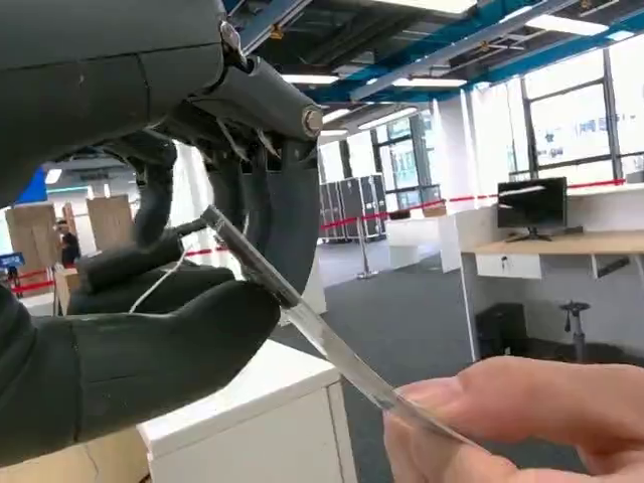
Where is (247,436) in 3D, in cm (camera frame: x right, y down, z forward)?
(-7.2, 18.7, 41.2)

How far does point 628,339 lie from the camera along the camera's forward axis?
8.446ft

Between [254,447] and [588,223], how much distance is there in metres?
2.89

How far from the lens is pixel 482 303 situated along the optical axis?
3017 mm

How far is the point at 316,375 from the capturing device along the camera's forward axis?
0.46 meters

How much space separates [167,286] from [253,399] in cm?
19.7

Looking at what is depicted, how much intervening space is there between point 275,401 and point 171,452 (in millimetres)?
108

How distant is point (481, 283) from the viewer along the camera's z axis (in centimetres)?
300.7

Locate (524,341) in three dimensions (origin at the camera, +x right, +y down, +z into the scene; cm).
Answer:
(135.2, 67.3, 302.8)

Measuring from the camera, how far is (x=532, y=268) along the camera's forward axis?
2.56 meters

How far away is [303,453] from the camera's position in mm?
444

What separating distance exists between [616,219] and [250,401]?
9.313ft

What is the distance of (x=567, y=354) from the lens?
109.54 inches

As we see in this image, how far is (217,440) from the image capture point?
39.5 cm

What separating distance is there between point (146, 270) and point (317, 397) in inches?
10.98

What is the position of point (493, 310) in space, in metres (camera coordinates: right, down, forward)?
(1.133, 0.460, 2.993)

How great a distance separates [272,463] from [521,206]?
286.0 centimetres

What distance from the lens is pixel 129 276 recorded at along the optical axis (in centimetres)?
54.4
